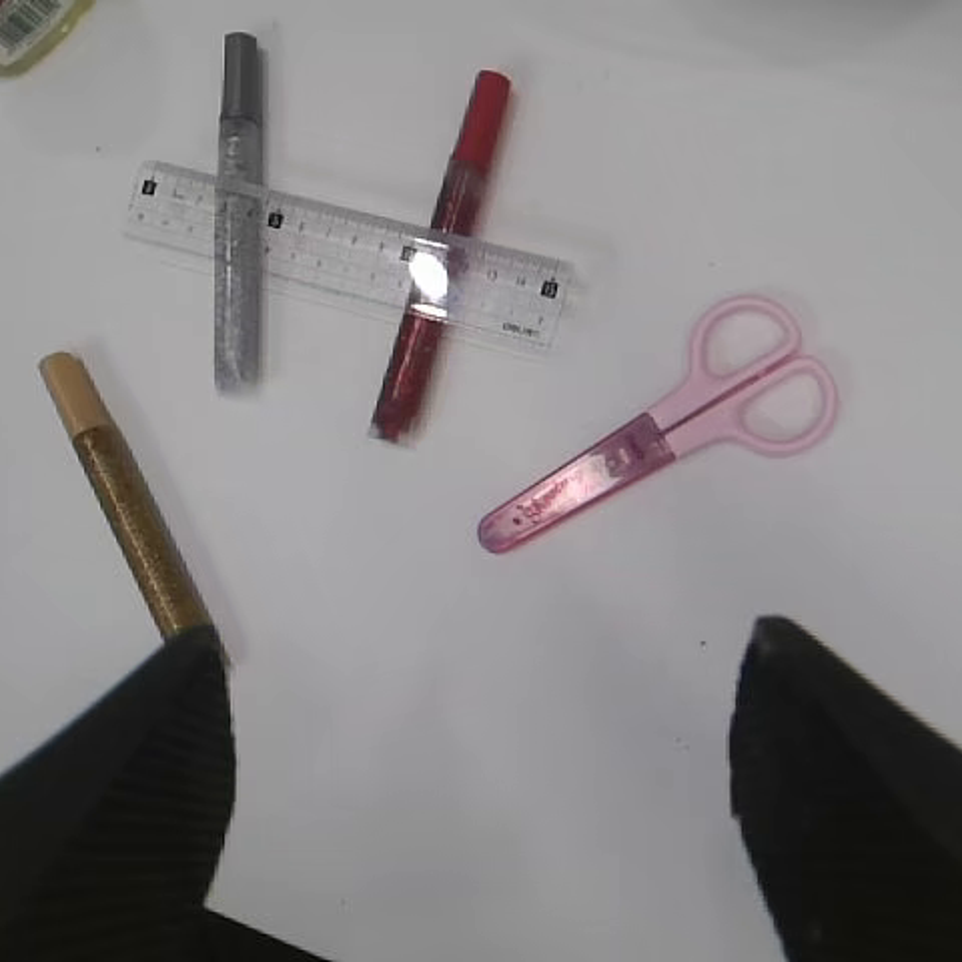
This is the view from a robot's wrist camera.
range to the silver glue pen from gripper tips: 0.260 m
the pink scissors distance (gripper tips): 0.212 m
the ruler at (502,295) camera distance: 0.323 m
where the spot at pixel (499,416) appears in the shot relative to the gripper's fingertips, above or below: Above
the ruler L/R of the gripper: Right
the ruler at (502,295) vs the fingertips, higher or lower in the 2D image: Higher
